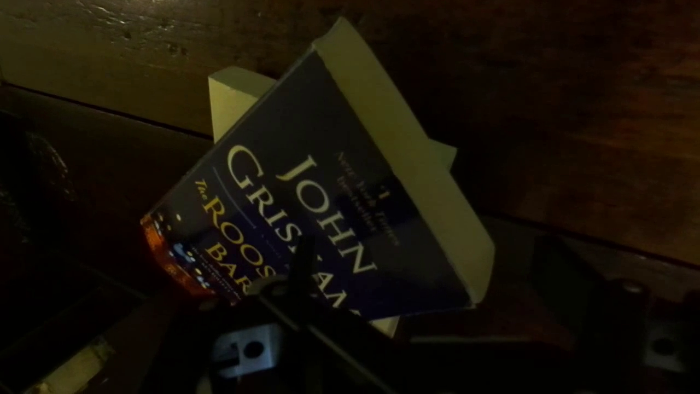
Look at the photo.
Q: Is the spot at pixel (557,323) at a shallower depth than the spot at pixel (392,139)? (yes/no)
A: no
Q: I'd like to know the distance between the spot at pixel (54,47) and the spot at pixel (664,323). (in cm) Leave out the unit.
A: 40.9
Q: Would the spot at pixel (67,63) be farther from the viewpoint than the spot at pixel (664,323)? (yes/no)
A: yes
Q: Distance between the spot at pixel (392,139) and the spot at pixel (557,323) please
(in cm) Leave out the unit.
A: 13.4
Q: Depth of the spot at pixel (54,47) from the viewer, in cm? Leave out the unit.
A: 31.5
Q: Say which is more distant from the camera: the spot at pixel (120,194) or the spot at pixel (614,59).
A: spot at pixel (120,194)
